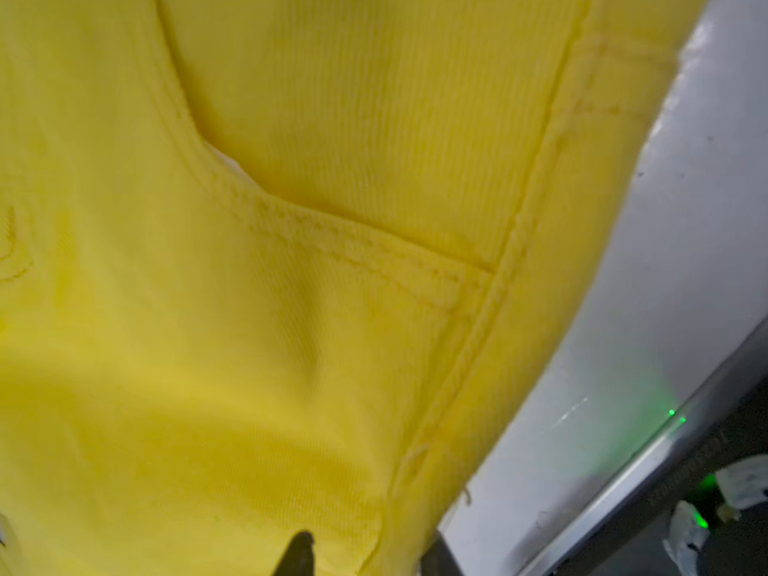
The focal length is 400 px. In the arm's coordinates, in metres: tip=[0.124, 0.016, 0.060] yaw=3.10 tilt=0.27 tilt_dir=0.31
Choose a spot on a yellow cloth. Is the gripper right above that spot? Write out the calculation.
Yellow cloth: at (197, 358)
Going straight down, the gripper lands at: (399, 395)
Offset right in the image: about -0.067 m
Offset up in the image: about 0.011 m
Image right, in the arm's axes = (cos(yaw), sin(yaw)) = (cos(3.10), sin(3.10)) = (-0.999, 0.042)
Image up, in the arm's axes = (-sin(yaw), cos(yaw)) = (-0.042, -0.999)
Move = offset right * image right + offset up * image up = -0.067 * (-0.999, 0.042) + 0.011 * (-0.042, -0.999) = (0.066, -0.014) m
Goal = tip + move = (0.124, 0.016) + (0.066, -0.014) = (0.190, 0.002) m
Distance to move = sqrt(0.066^2 + (-0.014)^2) = 0.067 m
Lined up (within 0.02 m)? 0.067 >= 0.02, so no
